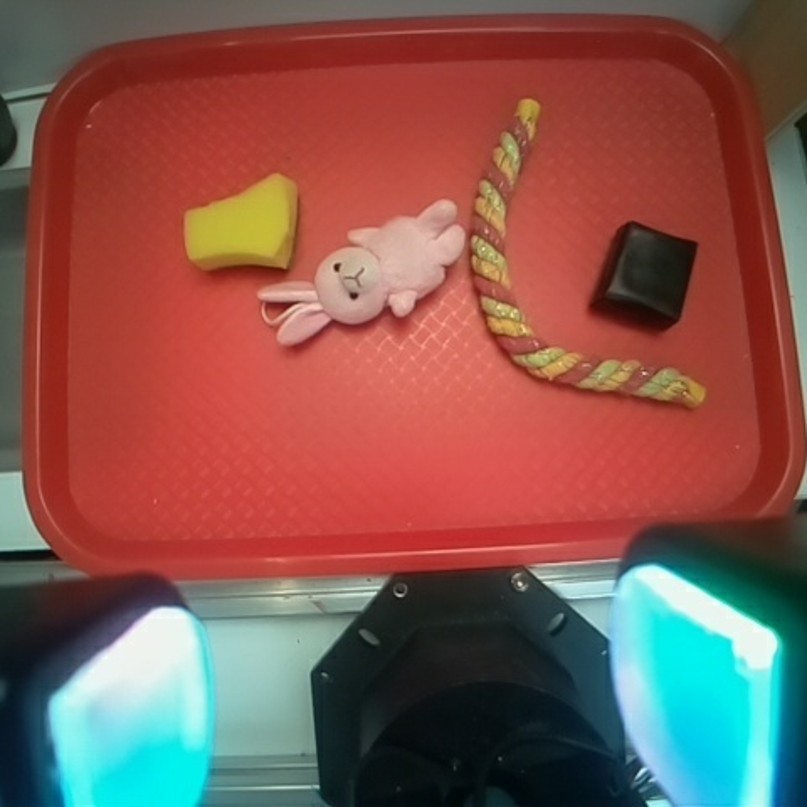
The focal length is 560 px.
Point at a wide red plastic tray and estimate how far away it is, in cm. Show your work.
Position in the image: (93, 486)
Opposite edges: (27, 314), (783, 278)
Size in pixels = √((783 − 27)² + (314 − 278)²) = 757 px
Actual size ≈ 42.5 cm
Distance from the camera = focal length × actual size / size in pixels = 560 × 42.5 / 757 = 31.4 cm
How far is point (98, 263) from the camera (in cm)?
31.5
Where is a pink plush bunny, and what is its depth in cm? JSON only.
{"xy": [370, 281], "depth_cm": 29.8}
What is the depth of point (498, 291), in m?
0.31
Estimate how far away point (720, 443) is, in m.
0.31
